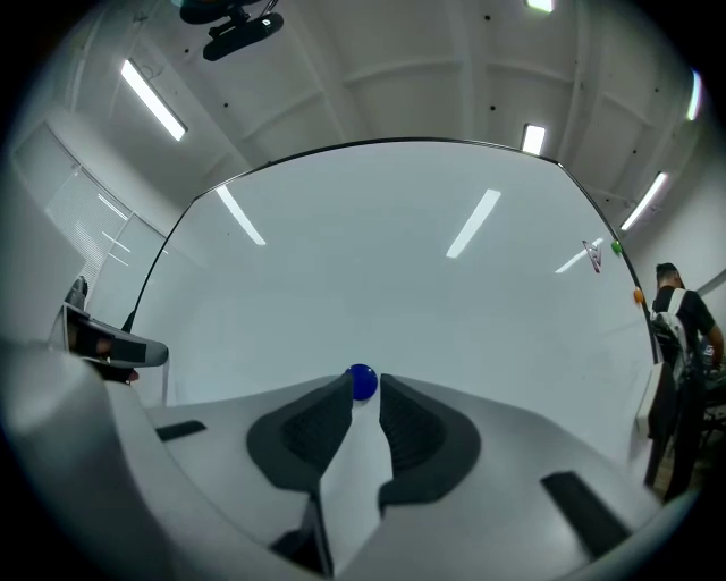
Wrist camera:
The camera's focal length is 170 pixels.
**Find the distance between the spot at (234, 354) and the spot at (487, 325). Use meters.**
0.267 meters.

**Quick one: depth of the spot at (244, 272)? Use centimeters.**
21.4 centimeters.

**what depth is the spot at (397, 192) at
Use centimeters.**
23.4 centimeters.

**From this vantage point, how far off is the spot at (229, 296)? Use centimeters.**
20.1 centimeters.

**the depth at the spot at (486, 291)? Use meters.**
0.150 meters.

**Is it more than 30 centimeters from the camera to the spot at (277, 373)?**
No.

